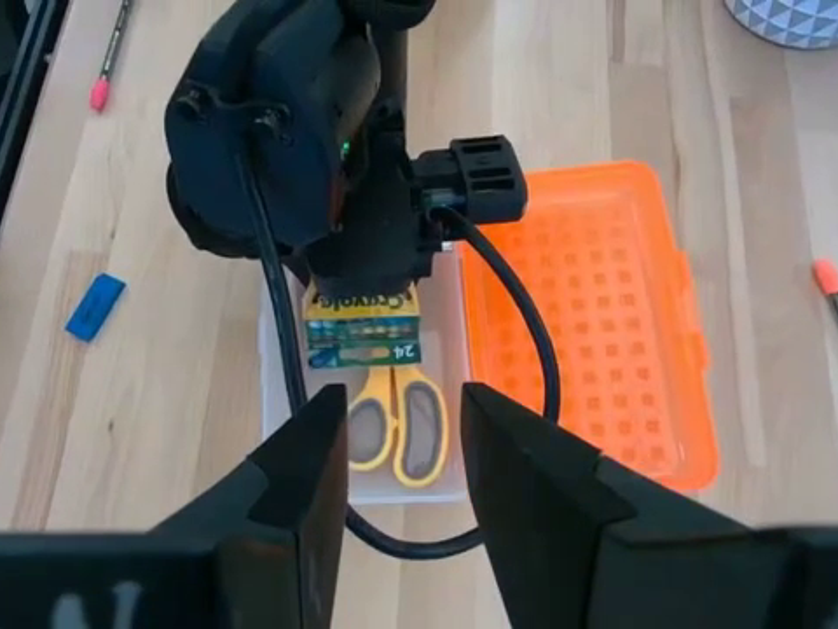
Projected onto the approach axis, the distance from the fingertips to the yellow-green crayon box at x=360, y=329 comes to 234 mm.
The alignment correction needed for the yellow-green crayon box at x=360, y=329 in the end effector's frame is 6 mm left and 79 mm down.
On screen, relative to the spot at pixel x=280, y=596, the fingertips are higher.
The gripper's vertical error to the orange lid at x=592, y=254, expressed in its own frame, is 45 mm down.
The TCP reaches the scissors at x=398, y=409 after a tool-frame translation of 20 mm right, 134 mm down and 231 mm forward.
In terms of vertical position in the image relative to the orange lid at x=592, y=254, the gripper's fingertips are further down.
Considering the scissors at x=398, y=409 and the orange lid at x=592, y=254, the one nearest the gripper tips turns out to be the scissors.
